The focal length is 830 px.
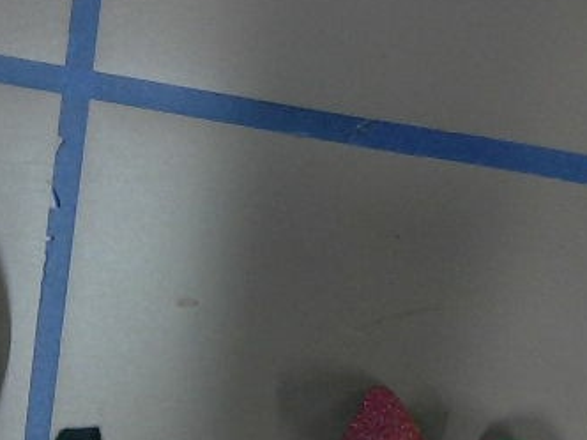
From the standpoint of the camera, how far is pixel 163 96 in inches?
11.20

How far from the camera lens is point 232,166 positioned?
288mm

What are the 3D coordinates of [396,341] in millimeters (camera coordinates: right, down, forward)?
(37, 44, 297)

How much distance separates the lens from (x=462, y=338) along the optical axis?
0.296m

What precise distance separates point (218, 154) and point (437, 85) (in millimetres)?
78

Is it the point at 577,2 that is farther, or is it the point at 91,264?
the point at 91,264

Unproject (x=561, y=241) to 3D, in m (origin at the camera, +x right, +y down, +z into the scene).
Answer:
(0.093, 0.007, 0.286)

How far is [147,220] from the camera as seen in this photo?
0.964ft

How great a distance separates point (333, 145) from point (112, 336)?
10.7 cm

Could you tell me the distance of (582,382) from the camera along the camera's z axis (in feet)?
0.973

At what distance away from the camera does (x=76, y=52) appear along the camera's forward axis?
0.284m

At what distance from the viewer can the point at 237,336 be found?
11.84 inches

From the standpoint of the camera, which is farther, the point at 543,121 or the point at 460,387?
the point at 460,387

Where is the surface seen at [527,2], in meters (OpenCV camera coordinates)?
(0.076, -0.070, 0.272)

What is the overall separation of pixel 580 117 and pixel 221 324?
0.143m

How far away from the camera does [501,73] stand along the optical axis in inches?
10.88

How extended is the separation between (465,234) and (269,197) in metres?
0.069

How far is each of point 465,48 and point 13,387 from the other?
20.5cm

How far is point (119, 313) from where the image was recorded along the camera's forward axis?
0.989 ft

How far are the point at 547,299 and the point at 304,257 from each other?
0.284ft
